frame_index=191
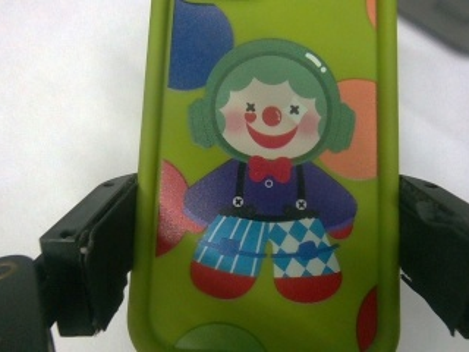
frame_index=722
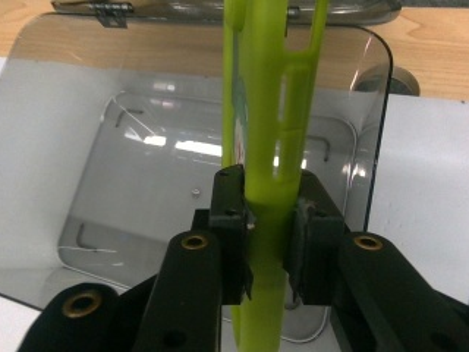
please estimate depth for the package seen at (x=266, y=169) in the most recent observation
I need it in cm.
About 8.1 cm

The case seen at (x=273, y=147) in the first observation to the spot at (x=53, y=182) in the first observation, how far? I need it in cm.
About 11.3 cm

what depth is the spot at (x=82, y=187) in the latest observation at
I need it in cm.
About 28.0 cm

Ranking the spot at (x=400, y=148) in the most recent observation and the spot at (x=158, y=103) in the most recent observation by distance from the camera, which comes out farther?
The spot at (x=158, y=103) in the most recent observation

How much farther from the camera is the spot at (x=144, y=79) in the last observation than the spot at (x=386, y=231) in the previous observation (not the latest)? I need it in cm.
21.2 cm

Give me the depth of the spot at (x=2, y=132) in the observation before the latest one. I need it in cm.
About 15.3 cm

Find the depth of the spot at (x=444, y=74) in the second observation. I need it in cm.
About 25.6 cm

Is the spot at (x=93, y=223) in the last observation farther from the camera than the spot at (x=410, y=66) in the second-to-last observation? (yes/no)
Yes

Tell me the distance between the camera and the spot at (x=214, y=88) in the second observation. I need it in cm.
About 27.4 cm

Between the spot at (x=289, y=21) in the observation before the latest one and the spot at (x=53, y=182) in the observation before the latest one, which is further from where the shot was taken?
The spot at (x=53, y=182) in the observation before the latest one

